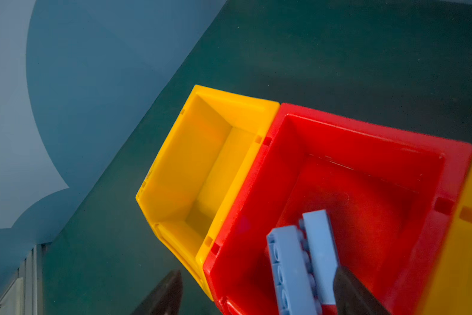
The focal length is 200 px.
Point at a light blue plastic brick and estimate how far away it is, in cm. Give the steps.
Position in the image: (299, 306)
Edges: (274, 281), (312, 275)
Apparent size = √((312 - 274)² + (281 - 275)²) = 38 px
Physical size ≈ 3.0 cm
Depth = focal length × physical size / apparent size = 200 × 3.0 / 38 = 15.8 cm
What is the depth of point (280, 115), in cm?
16.0
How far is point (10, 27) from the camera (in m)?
0.29
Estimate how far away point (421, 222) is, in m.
0.11
